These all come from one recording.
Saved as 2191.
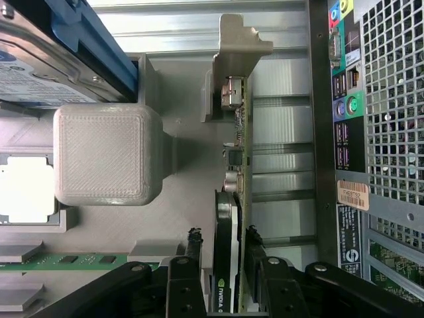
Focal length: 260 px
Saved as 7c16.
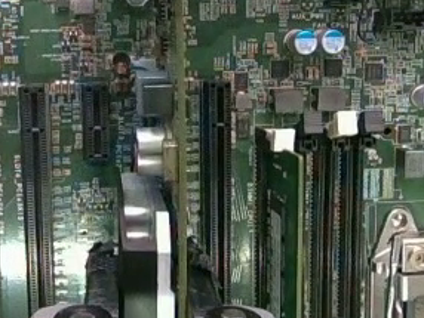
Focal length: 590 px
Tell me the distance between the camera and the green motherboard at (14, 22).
About 0.186 m.
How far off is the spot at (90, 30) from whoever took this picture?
About 0.191 m.
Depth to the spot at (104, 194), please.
About 0.203 m.
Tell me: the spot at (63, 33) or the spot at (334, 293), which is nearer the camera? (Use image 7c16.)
The spot at (63, 33).
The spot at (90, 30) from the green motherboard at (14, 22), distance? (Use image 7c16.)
About 0.026 m.
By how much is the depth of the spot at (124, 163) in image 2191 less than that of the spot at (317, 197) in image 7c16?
0.146 m.
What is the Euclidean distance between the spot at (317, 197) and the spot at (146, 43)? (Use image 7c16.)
About 0.081 m.
